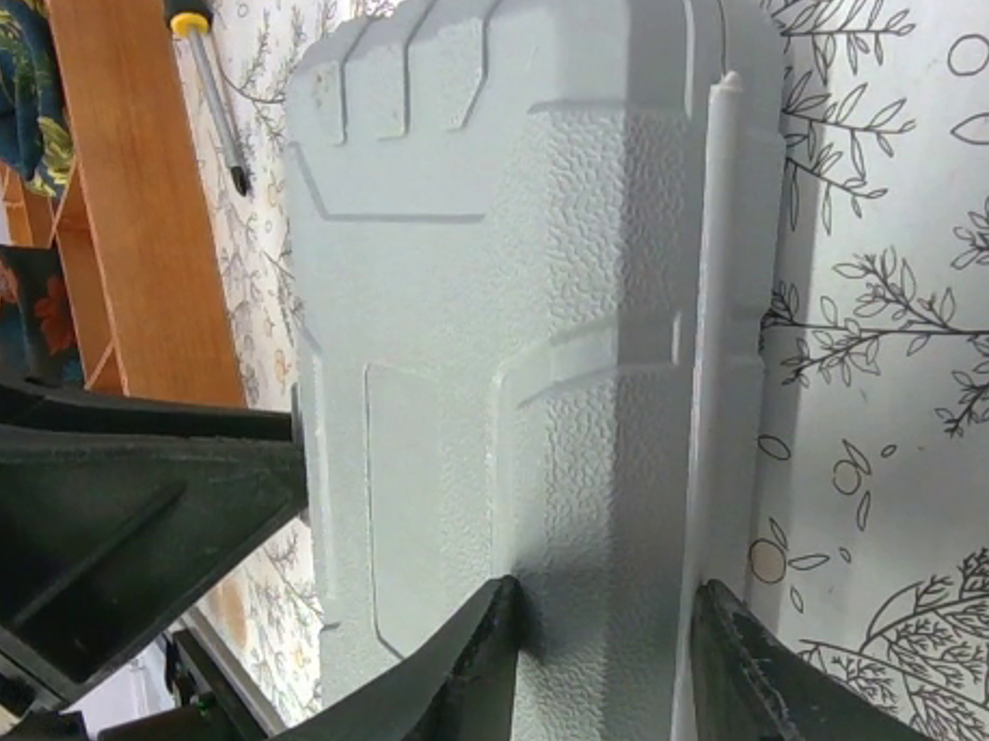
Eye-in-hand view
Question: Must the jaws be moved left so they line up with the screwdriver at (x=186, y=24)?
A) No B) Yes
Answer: B)

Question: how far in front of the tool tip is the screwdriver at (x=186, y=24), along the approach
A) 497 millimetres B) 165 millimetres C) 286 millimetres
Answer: C)

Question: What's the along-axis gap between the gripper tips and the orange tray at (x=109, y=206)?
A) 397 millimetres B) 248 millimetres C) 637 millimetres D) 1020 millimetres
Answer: B)

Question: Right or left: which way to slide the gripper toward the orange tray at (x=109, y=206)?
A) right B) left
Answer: B)

